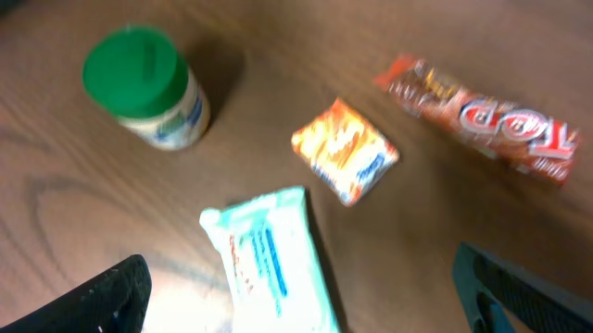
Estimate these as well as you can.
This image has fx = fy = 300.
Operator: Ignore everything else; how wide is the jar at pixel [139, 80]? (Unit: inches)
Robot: about 2.5 in
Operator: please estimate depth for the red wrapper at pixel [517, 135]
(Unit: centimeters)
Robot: about 23.9 cm
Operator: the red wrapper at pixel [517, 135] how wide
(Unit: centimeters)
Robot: about 4.1 cm
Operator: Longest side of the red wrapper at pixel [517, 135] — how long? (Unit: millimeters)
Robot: about 164 mm
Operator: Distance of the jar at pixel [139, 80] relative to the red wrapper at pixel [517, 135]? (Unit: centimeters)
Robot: about 28.6 cm
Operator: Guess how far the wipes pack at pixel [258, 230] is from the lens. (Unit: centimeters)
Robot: about 22.0 cm
